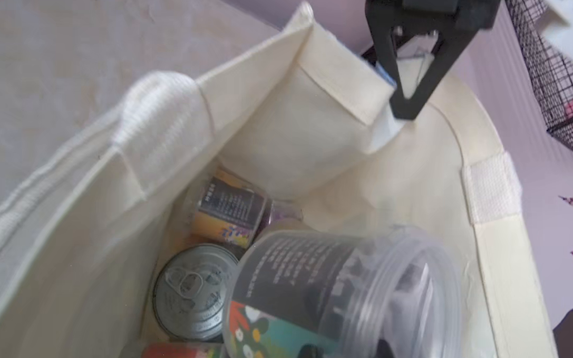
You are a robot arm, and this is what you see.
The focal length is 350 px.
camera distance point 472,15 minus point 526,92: -13 inches
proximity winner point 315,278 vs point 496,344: point 315,278
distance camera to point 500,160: 9 inches
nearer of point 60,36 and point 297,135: point 297,135
